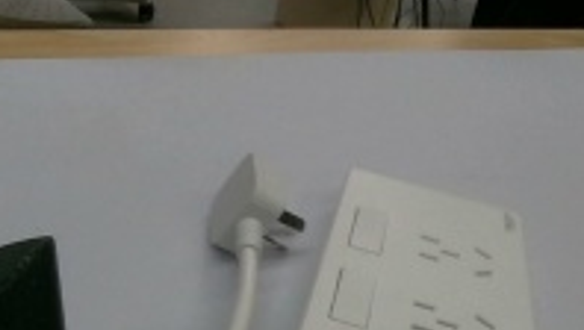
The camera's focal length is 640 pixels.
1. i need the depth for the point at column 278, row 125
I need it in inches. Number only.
15.3
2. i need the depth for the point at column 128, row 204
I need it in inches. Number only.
11.5
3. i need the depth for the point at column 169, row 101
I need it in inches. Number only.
15.2
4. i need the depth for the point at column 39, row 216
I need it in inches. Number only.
10.8
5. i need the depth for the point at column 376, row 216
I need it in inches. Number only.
10.9
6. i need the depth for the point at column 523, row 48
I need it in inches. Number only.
25.0
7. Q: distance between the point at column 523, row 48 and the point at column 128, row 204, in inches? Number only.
18.6
